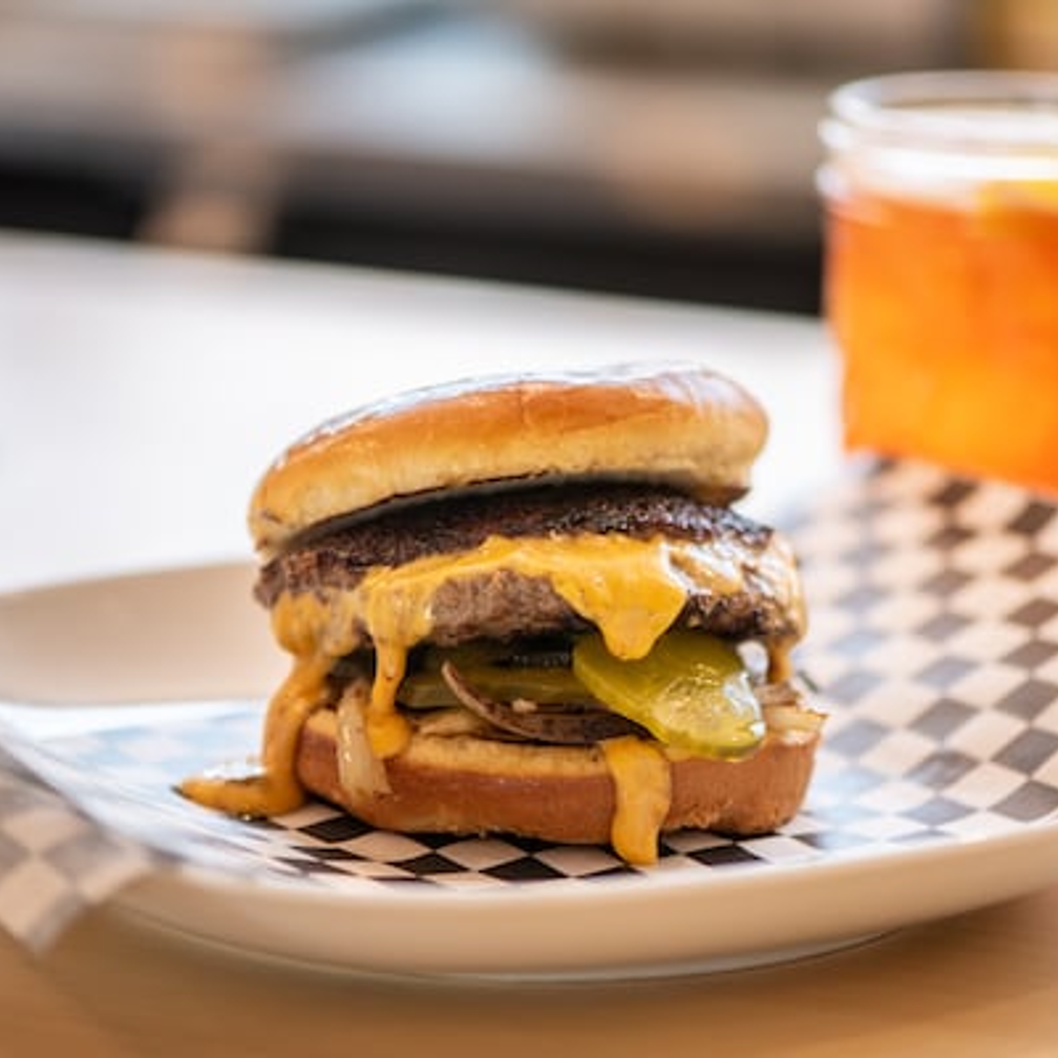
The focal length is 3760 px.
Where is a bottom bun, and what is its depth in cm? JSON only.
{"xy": [554, 789], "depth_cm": 75.8}
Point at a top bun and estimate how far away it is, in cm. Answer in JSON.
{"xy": [514, 440], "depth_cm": 75.8}
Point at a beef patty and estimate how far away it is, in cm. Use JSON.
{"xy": [530, 593], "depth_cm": 75.1}
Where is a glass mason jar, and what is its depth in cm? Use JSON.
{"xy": [1017, 273], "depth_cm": 95.4}
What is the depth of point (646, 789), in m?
0.756
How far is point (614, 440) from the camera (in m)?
0.765
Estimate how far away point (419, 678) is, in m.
0.777
